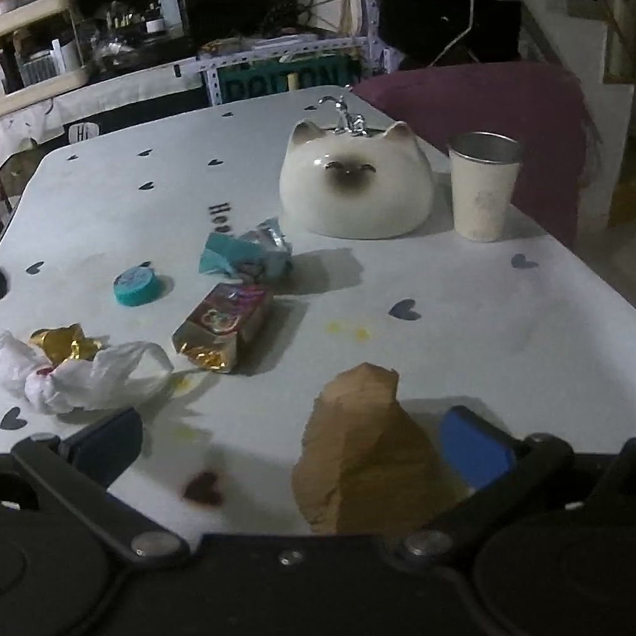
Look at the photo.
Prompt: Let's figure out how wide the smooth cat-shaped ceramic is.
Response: Approx. 11.1 centimeters

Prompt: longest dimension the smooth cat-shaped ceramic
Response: Approx. 17.0 centimeters

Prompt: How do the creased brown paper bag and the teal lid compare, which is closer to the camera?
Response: The creased brown paper bag

